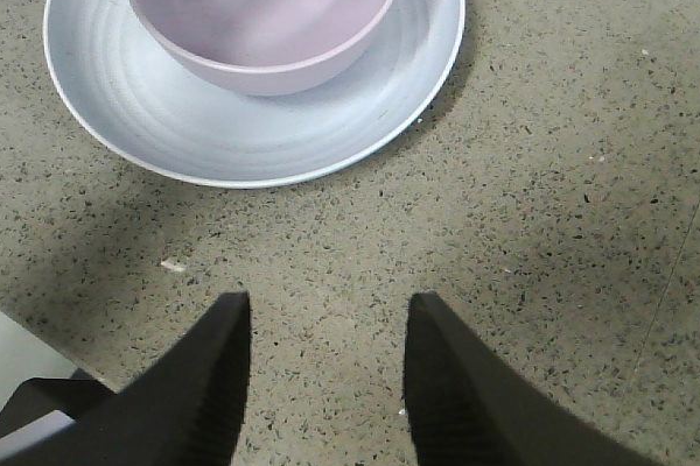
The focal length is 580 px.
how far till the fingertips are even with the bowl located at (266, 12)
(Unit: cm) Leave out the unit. 25
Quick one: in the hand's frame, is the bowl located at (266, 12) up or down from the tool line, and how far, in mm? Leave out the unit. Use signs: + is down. -49
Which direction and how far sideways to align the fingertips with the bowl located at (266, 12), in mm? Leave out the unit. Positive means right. -36
